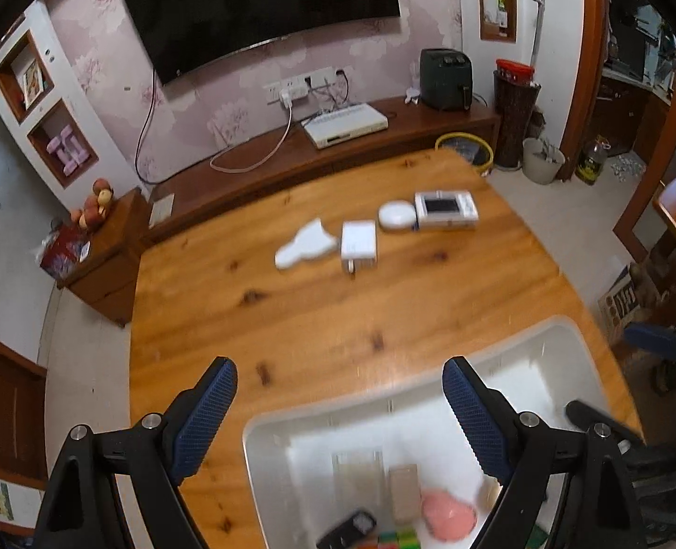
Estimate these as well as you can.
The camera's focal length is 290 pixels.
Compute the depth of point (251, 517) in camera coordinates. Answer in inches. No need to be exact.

It's about 8 inches away.

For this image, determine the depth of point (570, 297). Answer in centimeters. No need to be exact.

Point (570, 297) sits about 29 centimeters away.

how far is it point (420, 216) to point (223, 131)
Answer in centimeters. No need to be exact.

About 117 centimeters, straight-line.

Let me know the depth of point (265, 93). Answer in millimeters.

Approximately 1081 millimeters.

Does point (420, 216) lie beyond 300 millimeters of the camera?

yes

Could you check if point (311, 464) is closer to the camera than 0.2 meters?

no

